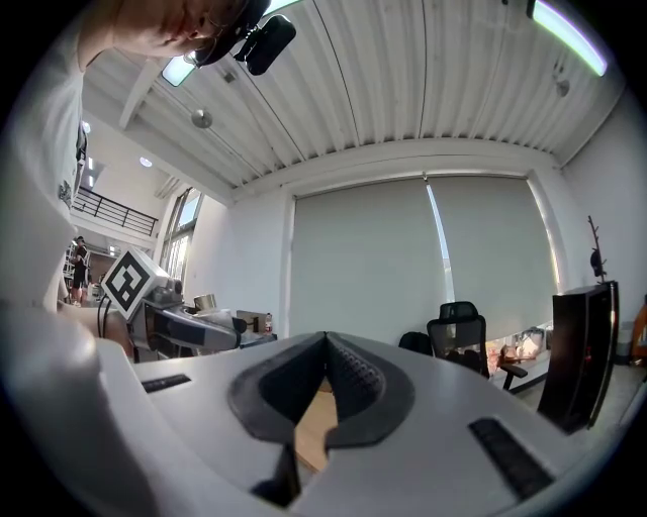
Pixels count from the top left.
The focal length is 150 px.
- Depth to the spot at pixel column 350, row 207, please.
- 6.2 feet, roughly.
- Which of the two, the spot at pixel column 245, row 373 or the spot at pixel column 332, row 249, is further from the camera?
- The spot at pixel column 332, row 249, it's more distant.
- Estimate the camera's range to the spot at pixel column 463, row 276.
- 4.2 feet, roughly.
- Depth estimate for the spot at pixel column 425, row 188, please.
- Its depth is about 5.4 feet.
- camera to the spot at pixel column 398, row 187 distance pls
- 5.8 feet from the camera.
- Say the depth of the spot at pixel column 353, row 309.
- It's about 5.3 feet away.
